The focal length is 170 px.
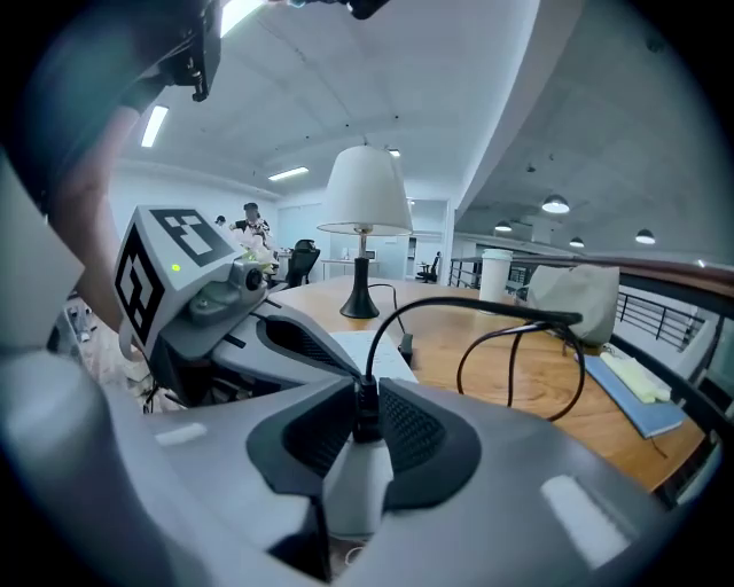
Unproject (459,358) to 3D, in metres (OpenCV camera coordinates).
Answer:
(0.141, 0.099, 0.238)

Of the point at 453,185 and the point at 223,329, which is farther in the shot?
the point at 453,185

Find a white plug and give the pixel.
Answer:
(358, 483)

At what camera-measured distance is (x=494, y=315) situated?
43.6 cm

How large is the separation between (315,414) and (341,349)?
77 mm

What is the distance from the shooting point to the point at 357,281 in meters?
0.400

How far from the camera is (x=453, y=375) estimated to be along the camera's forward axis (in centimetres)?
20.0

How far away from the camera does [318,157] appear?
3644mm

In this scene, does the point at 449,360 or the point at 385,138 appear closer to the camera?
the point at 449,360

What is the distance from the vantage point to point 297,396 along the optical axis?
0.074 m

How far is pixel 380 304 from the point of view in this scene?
1.632 feet

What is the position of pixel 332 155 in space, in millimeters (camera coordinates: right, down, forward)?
(-862, -3391, 3540)

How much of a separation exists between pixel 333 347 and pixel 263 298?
7.5 cm

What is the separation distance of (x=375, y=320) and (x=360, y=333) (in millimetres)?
132

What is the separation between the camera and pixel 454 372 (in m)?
0.206

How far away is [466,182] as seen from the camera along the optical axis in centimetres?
242.2

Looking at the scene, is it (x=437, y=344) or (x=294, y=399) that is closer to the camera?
(x=294, y=399)

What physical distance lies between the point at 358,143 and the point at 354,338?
4.457 meters
